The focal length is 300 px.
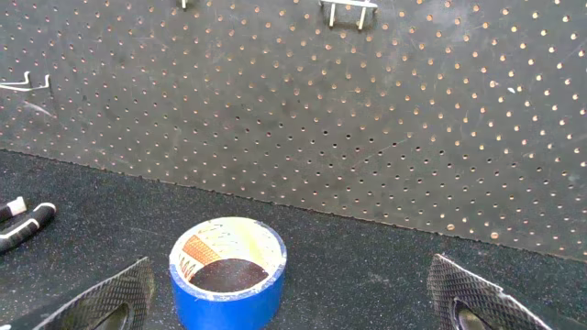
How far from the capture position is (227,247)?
0.278 meters

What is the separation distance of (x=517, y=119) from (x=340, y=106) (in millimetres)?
178

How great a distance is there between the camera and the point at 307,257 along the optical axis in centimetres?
31.0

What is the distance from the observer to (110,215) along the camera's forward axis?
333mm

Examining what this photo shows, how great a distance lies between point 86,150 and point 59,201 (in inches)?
3.32

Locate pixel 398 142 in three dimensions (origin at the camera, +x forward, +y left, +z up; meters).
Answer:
(0.328, -0.117, 0.028)

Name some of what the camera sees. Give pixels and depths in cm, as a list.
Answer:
- tape roll (227, 270): 28.1 cm

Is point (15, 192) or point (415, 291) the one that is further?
point (15, 192)

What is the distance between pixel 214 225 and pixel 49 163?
1.012 ft

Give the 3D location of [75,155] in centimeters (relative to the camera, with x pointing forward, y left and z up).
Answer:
(40.8, 29.6, 1.7)

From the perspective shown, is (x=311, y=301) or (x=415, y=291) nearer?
(x=311, y=301)

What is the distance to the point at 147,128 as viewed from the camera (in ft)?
1.227

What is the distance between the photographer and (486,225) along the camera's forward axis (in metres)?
0.350

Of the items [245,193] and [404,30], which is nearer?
[404,30]

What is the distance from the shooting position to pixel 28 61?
1.194ft

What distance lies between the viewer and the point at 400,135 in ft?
1.066

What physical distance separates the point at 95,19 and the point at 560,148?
515 mm

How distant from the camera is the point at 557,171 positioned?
1.035ft
